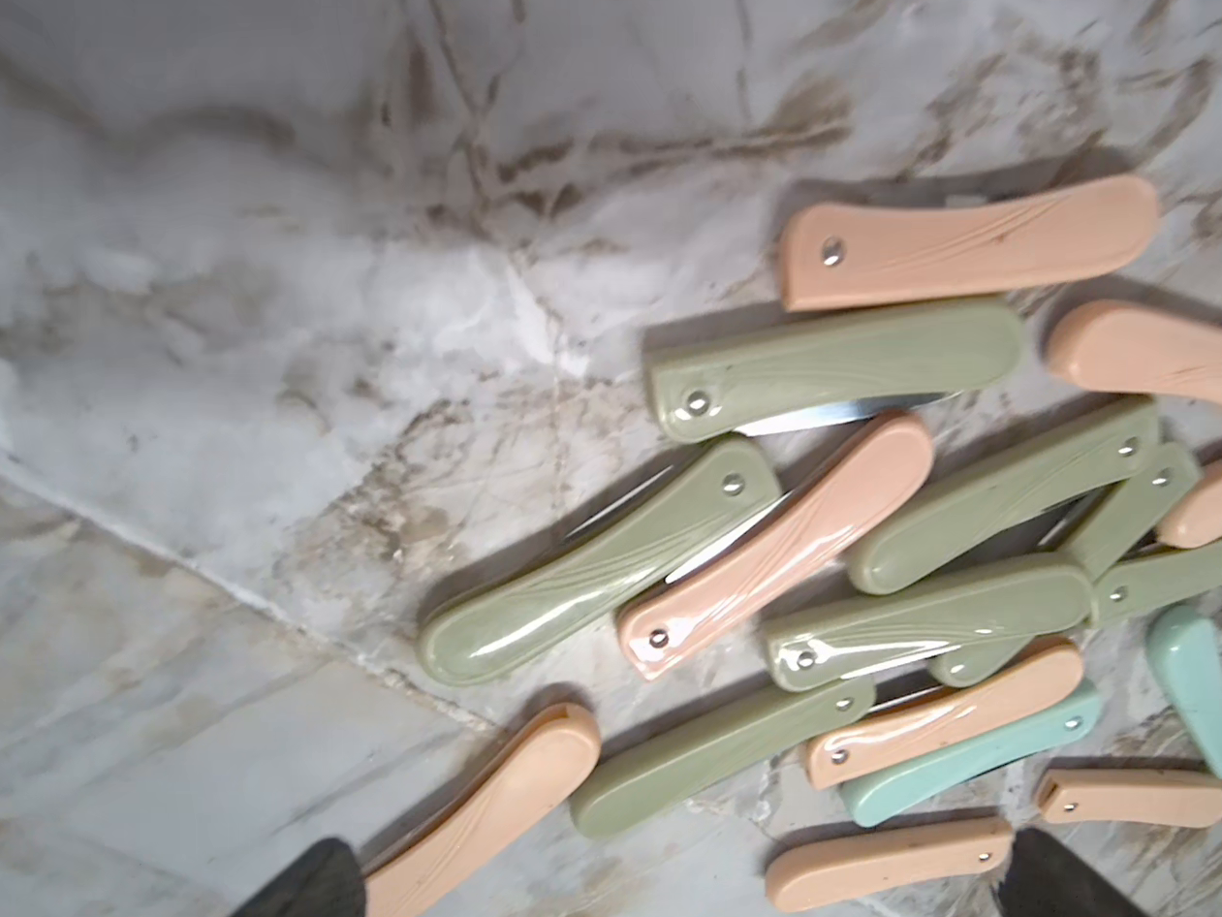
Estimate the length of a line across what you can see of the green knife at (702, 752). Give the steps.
True size ≈ 9.1 cm
Edge pixels: (572, 815), (856, 679)
Apparent size = sqrt((856 - 572)^2 + (815 - 679)^2) = 315 px
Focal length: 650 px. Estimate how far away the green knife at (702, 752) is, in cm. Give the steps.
Distance from the camera = focal length * true size / apparent size = 650 * 9.1 / 315 = 18.8 cm
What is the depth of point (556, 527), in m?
0.17
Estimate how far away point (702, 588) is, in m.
0.17
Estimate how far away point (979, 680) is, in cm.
21.1
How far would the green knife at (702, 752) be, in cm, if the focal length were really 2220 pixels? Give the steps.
Distance from the camera = focal length * true size / apparent size = 2220 * 9.1 / 315 = 64.1 cm
